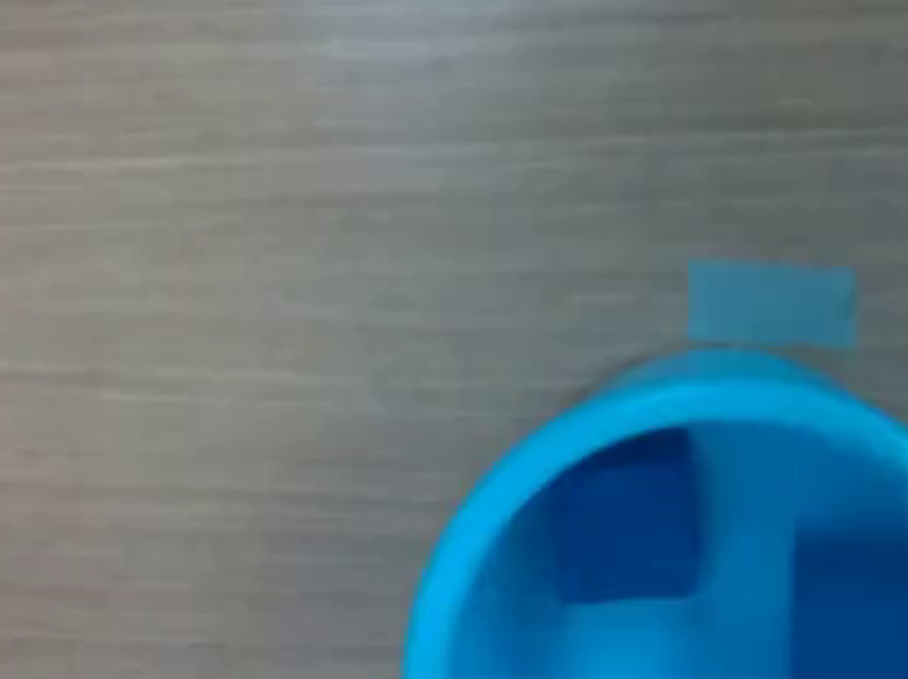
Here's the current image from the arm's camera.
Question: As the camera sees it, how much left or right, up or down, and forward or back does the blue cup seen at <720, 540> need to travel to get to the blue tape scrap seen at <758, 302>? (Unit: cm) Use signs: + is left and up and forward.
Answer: -0.7, 4.8, -0.3

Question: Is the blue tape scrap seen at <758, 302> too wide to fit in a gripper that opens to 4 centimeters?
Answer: No.

